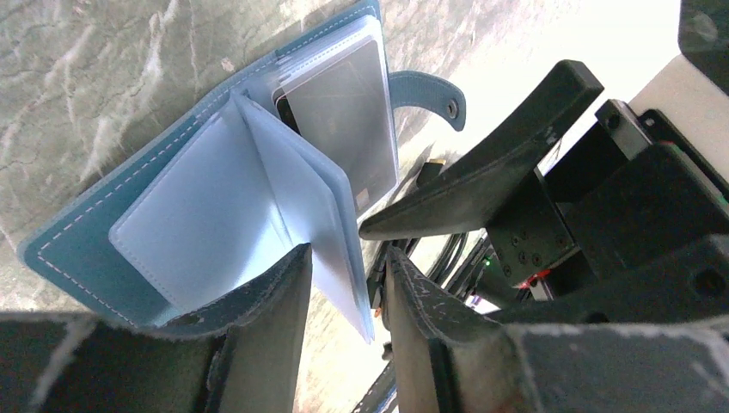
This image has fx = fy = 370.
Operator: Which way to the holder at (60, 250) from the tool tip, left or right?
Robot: left
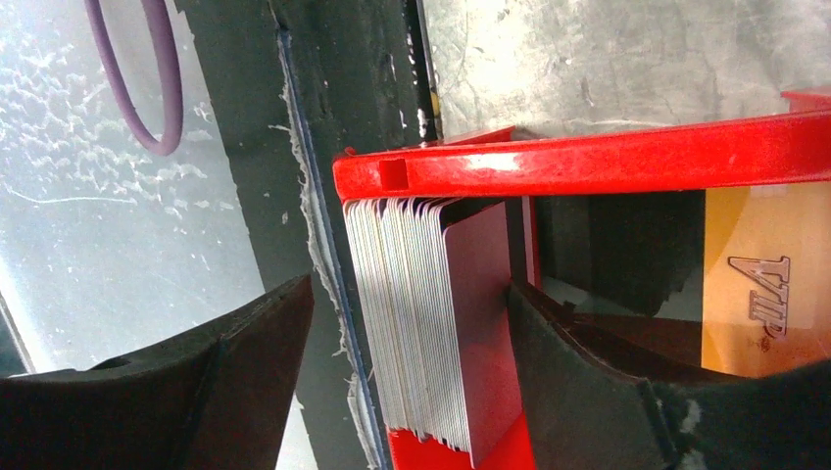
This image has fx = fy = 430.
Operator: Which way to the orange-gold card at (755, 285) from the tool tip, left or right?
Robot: right
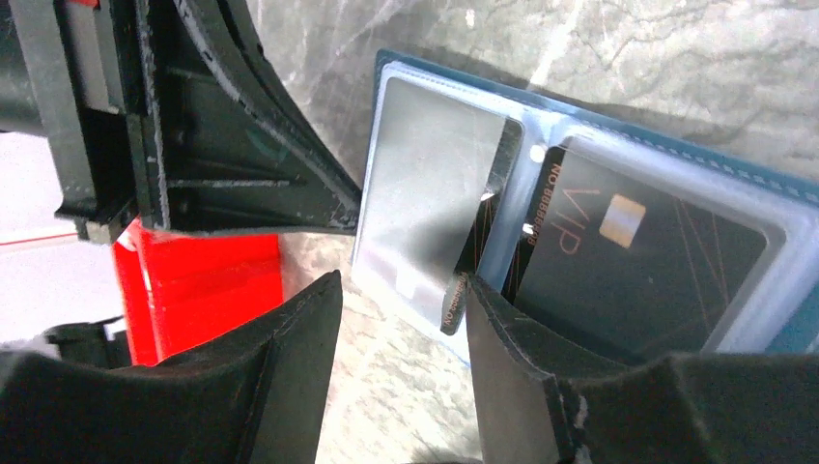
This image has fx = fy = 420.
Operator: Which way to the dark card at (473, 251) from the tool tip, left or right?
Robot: right
